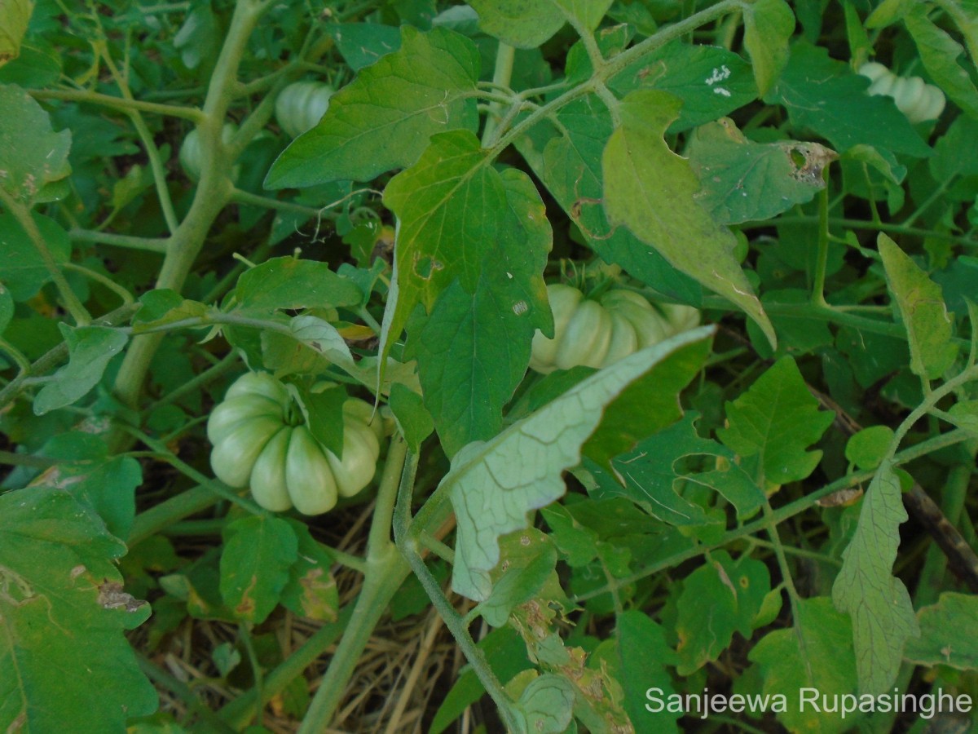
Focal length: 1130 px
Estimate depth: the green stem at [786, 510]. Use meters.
I'd estimate 0.467 m.
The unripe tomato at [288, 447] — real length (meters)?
Around 0.082 m, longest side.
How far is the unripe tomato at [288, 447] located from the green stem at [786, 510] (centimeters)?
My estimate is 23.2 cm.
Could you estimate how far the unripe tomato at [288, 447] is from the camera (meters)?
The unripe tomato at [288, 447] sits about 0.542 m away.
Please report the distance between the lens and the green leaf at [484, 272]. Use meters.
It's 0.415 m away.
